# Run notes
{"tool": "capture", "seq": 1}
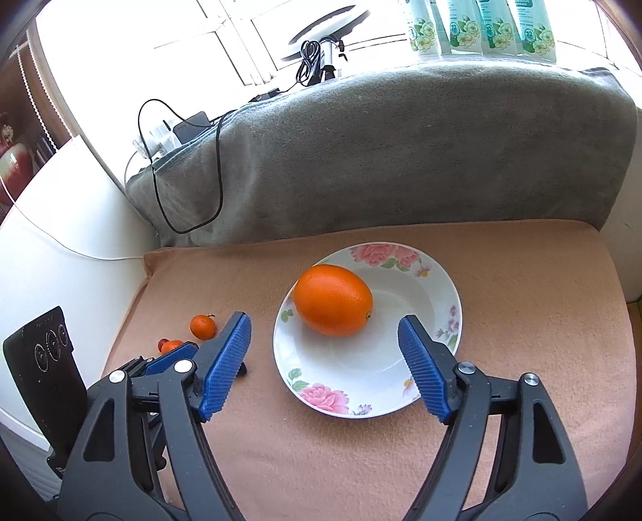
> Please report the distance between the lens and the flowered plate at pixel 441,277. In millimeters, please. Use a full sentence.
Looking through the camera, the flowered plate at pixel 441,277 is about 207 millimetres away.
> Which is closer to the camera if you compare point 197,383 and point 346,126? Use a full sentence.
Between point 197,383 and point 346,126, the one more in the foreground is point 197,383.
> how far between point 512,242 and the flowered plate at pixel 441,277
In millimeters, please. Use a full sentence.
As the crow flies, point 512,242 to the flowered plate at pixel 441,277 is 106 millimetres.
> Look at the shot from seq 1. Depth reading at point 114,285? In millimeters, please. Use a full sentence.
Along the camera's viewing axis, point 114,285 is 399 millimetres out.
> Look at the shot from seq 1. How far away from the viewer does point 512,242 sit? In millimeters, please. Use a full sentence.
In camera coordinates, point 512,242 has a depth of 215 millimetres.
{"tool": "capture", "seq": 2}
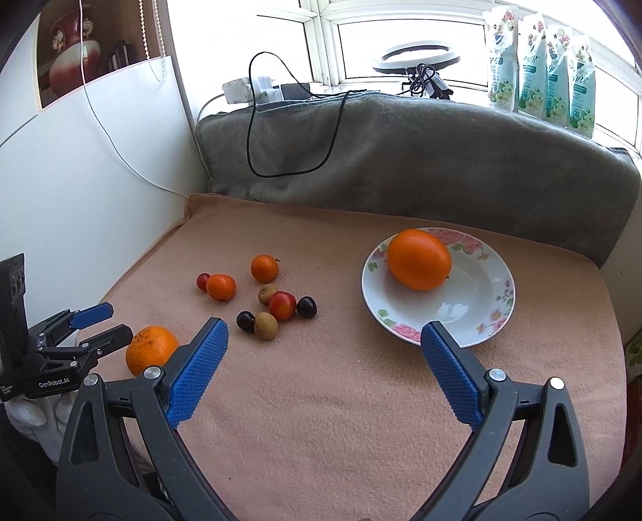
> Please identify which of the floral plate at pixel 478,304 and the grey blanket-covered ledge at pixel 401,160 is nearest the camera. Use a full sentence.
Of the floral plate at pixel 478,304 and the grey blanket-covered ledge at pixel 401,160, the one in front from the camera's view is the floral plate.
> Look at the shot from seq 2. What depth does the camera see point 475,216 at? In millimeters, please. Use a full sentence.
From the lens, point 475,216 is about 308 millimetres away.
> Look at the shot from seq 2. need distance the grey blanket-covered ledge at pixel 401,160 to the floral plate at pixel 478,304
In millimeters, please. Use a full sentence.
The grey blanket-covered ledge at pixel 401,160 and the floral plate at pixel 478,304 sit about 201 millimetres from each other.
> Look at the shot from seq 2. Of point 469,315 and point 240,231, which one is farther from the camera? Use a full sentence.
Between point 469,315 and point 240,231, the one that lies farther from the camera is point 240,231.
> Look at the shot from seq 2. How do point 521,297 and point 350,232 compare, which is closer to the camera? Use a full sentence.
Between point 521,297 and point 350,232, the one more in the foreground is point 521,297.
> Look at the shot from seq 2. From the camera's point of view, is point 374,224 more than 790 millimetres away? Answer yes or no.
no
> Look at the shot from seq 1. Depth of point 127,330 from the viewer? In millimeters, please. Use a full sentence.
Point 127,330 appears at a camera distance of 396 millimetres.
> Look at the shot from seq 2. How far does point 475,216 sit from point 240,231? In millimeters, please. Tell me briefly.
Straight-line distance, point 240,231 to point 475,216: 389 millimetres.
